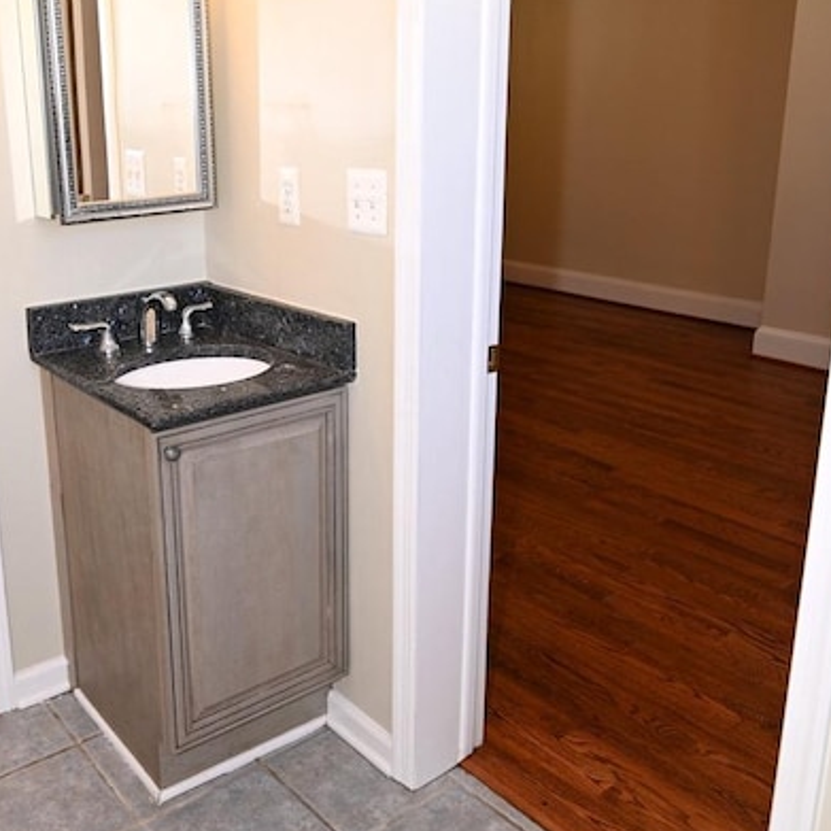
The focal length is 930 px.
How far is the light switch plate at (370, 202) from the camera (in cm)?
184.2
